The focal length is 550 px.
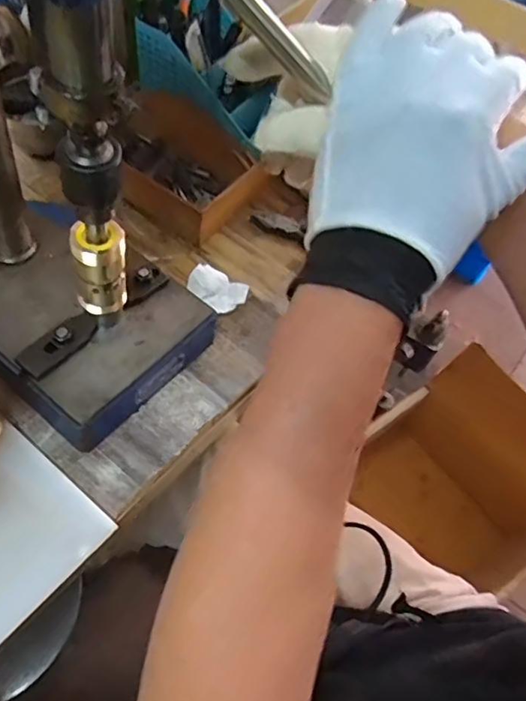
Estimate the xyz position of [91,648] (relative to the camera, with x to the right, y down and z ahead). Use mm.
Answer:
(-330, 577, 974)

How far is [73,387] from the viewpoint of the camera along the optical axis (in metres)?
0.445

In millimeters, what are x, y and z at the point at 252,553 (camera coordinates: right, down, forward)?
(-5, 94, 248)

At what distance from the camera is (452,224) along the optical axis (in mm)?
302

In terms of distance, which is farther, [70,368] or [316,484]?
[70,368]

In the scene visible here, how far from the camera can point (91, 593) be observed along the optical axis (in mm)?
1016

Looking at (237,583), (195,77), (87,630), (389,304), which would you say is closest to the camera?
(237,583)

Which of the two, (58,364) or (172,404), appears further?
(172,404)

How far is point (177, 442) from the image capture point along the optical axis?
0.495 m

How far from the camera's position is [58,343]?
46.1 cm

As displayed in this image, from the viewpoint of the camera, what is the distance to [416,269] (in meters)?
0.299

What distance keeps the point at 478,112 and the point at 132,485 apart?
351 millimetres

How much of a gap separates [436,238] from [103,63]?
0.663ft

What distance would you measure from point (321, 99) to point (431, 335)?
786mm

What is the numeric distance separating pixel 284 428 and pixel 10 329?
309mm

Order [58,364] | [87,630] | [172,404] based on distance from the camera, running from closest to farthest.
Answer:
1. [58,364]
2. [172,404]
3. [87,630]

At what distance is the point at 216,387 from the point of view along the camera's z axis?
535mm

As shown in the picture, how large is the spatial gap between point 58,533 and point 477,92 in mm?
399

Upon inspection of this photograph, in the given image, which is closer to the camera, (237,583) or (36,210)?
(237,583)

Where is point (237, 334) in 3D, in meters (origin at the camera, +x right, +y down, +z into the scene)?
(-0.028, -0.013, 0.570)

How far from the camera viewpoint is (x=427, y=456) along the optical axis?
1.068 metres

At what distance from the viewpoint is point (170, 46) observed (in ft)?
2.024

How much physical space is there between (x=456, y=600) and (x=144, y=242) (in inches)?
19.40
